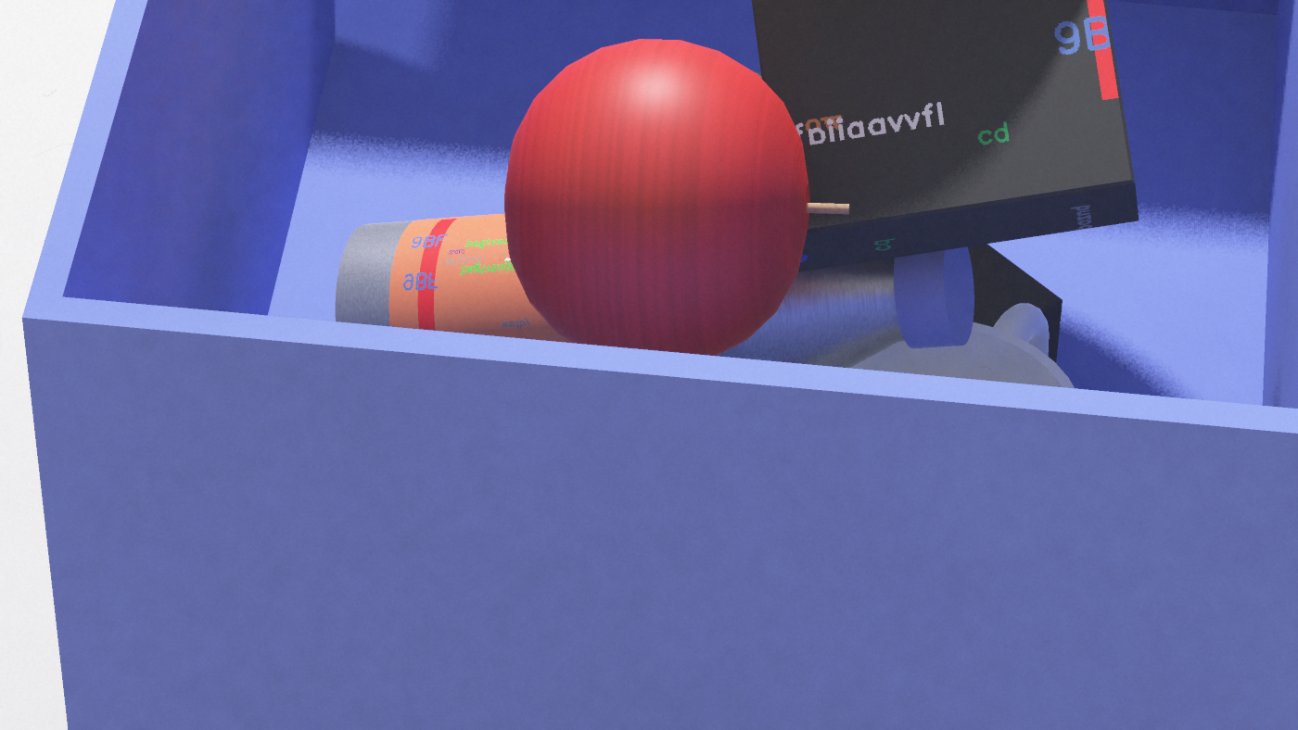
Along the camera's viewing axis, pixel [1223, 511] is 1.08 m out.
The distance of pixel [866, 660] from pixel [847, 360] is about 0.12 m.
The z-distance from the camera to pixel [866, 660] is 1.13 m.
